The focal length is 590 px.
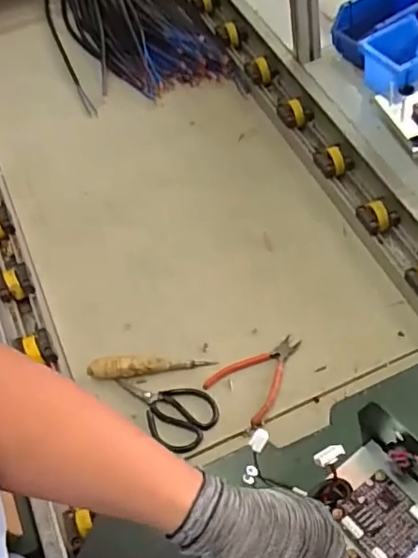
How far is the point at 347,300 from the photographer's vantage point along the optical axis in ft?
2.968

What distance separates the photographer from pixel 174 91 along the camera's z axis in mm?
1346

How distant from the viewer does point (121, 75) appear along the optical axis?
1.396 m

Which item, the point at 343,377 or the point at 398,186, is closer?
the point at 343,377

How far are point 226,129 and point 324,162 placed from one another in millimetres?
270

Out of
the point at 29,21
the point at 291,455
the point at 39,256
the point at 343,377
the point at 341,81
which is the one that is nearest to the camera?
the point at 291,455

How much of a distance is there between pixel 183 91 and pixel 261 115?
0.222m

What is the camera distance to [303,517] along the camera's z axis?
37.3cm

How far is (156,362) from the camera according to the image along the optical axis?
34.18 inches

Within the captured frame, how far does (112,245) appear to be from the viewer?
1037mm

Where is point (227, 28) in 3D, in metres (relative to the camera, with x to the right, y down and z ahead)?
(0.048, -0.493, 1.326)

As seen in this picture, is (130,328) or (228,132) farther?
(228,132)

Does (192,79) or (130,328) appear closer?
(130,328)

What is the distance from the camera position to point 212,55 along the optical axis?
1328 millimetres

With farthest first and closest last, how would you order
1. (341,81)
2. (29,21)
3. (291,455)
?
(29,21) > (341,81) > (291,455)

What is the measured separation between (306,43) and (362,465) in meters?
0.894

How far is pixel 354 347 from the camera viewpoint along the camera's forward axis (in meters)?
0.832

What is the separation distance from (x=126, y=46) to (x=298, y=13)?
1.256 ft

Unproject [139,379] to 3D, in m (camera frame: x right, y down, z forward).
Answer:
(-0.099, 0.150, 0.867)

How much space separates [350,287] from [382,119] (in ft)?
0.980

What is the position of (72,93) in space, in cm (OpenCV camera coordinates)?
(-28.0, -37.8, 141.6)

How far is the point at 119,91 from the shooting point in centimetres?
138.8

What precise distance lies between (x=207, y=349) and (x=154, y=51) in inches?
29.22
